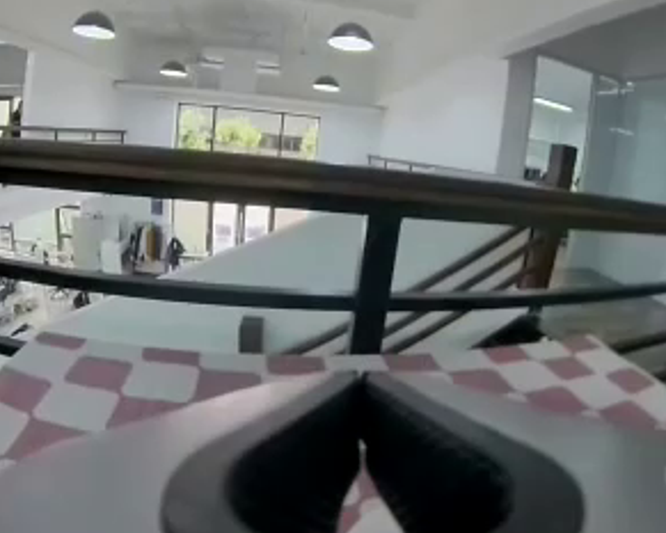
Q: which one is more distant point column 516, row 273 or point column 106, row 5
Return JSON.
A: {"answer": "point column 106, row 5"}
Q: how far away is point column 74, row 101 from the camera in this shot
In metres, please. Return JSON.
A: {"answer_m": 5.07}
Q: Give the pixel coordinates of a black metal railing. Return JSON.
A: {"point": [367, 200]}
